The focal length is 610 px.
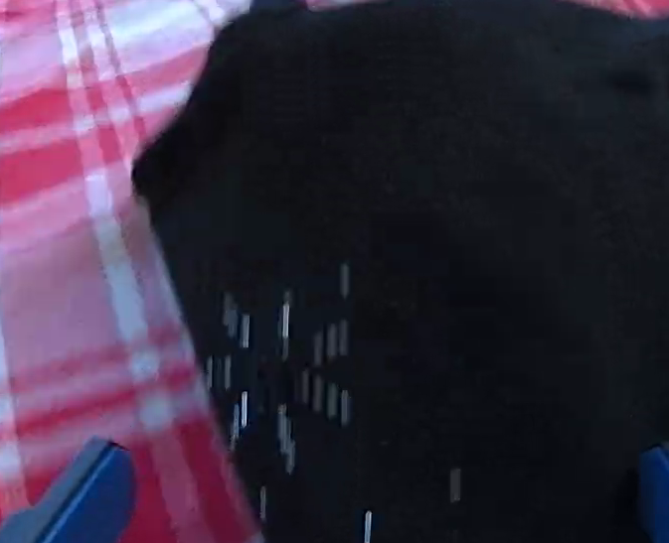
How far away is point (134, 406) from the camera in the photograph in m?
0.134

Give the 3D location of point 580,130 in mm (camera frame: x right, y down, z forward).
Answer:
(60, -35, 138)

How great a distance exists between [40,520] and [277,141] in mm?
95

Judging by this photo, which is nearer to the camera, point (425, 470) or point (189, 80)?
point (425, 470)

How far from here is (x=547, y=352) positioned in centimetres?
11.6

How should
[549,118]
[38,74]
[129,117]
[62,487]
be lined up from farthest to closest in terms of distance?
[38,74]
[129,117]
[549,118]
[62,487]

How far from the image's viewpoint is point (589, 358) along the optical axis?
11.6cm

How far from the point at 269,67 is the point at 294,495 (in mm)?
99

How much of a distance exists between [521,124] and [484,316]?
4.7 cm

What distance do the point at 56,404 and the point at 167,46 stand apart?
17.0 cm

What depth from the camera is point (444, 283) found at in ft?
0.394

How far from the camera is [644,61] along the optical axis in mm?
158

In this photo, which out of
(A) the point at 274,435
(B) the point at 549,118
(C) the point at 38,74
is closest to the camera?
(A) the point at 274,435

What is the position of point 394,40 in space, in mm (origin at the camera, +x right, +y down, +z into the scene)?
(14, -57, 141)

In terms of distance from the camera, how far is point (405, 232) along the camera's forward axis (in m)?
0.121

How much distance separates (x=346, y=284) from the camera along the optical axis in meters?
0.121

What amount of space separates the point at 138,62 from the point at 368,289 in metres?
0.173

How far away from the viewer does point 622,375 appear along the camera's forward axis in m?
0.116

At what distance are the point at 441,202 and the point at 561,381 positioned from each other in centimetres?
4.4

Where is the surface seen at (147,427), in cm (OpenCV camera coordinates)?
(-4.3, 3.5, 13.1)

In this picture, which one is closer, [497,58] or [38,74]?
[497,58]

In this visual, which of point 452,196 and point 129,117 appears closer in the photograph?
point 452,196

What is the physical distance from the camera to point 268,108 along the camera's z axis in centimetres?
14.1
